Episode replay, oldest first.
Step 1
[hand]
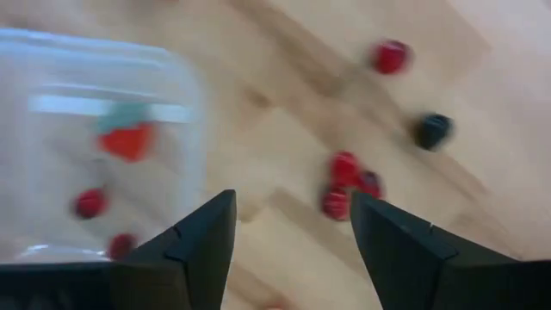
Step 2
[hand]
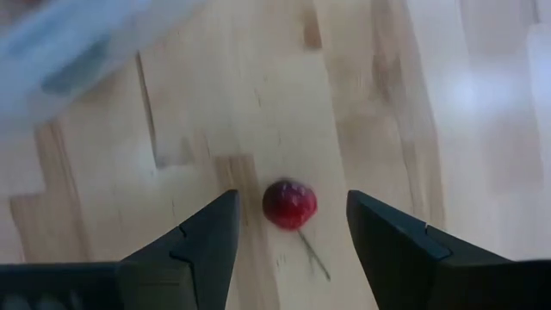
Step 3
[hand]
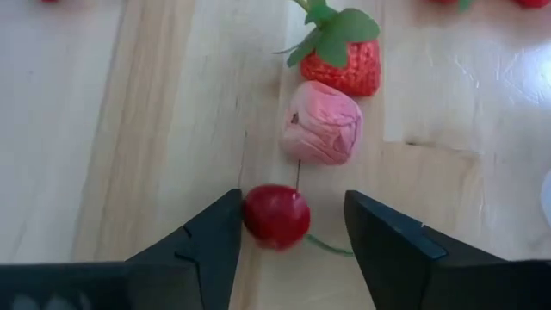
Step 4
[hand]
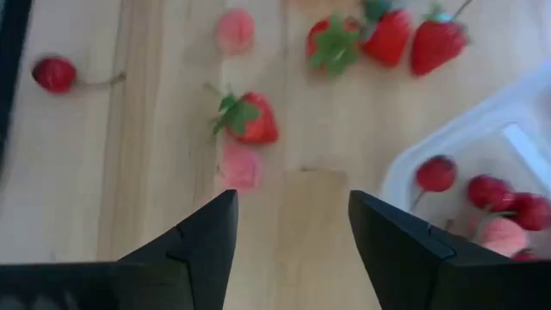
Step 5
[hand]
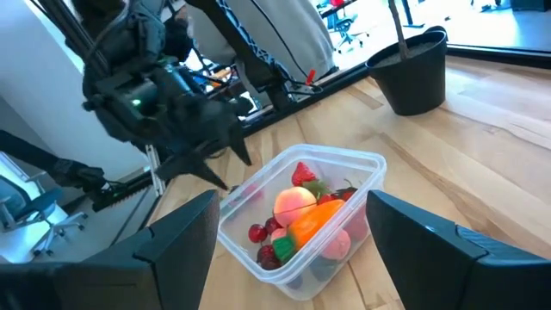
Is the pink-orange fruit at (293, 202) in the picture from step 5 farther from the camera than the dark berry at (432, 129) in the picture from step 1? yes
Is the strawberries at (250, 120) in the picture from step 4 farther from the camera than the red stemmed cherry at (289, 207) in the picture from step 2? yes
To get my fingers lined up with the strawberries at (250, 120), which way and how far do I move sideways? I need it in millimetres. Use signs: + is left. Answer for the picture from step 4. 26
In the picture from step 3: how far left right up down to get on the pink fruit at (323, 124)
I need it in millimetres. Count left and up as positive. [-6, 31]
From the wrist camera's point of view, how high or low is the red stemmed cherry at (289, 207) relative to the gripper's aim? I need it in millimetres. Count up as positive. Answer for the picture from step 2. -12
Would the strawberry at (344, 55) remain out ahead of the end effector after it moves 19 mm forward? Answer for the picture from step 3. no
